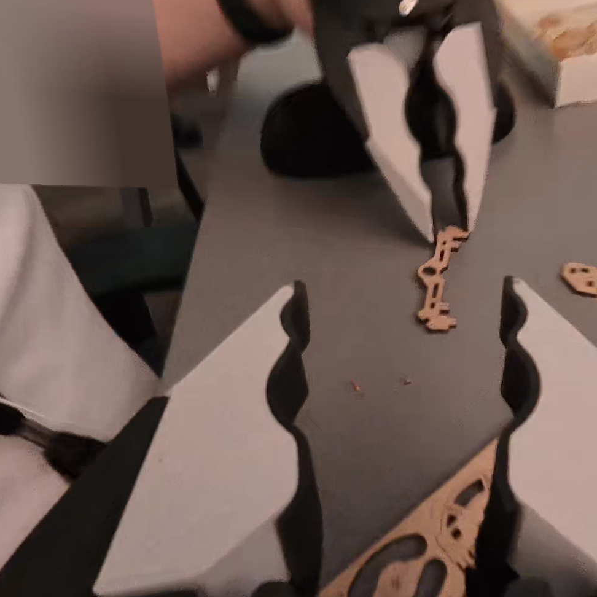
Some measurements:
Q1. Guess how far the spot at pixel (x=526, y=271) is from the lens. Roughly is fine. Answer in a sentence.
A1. Looking through the camera, the spot at pixel (x=526, y=271) is about 24 cm away.

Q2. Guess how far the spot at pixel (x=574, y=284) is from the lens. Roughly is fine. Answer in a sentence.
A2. Looking through the camera, the spot at pixel (x=574, y=284) is about 22 cm away.

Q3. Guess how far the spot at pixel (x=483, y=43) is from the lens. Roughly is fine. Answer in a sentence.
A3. Looking through the camera, the spot at pixel (x=483, y=43) is about 24 cm away.

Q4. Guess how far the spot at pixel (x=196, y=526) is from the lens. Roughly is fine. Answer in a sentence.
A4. Looking through the camera, the spot at pixel (x=196, y=526) is about 7 cm away.

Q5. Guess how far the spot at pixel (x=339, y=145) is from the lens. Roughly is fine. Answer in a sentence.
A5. Looking through the camera, the spot at pixel (x=339, y=145) is about 34 cm away.

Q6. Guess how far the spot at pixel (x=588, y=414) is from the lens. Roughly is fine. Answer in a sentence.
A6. Looking through the camera, the spot at pixel (x=588, y=414) is about 8 cm away.

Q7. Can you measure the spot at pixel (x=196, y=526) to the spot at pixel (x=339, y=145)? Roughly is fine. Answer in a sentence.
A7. Measured point to point, the spot at pixel (x=196, y=526) and the spot at pixel (x=339, y=145) are 30 cm apart.

